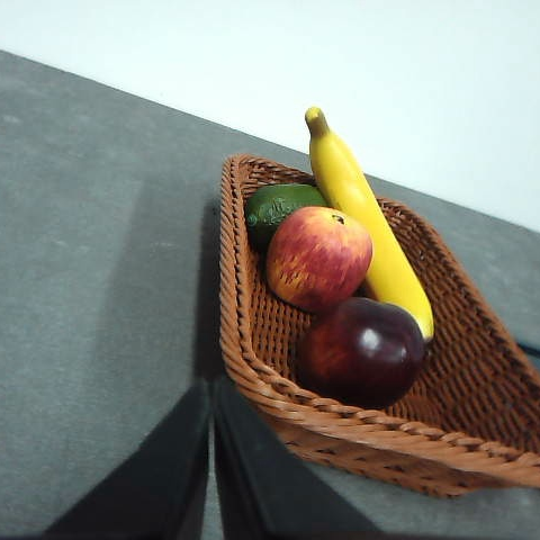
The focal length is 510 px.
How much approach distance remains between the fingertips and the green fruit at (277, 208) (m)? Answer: 0.278 m
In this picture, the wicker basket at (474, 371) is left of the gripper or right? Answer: Right
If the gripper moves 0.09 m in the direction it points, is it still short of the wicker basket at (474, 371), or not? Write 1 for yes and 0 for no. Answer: 1
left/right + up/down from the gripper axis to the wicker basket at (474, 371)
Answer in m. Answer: Right 0.165 m / down 0.103 m
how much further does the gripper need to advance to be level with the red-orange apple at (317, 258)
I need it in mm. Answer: 209 mm
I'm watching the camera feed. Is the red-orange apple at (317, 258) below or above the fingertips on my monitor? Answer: Above
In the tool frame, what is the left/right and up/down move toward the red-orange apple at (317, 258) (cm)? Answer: Right 6.8 cm / down 3.8 cm
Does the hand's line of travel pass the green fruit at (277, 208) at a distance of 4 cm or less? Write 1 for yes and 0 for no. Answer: 0
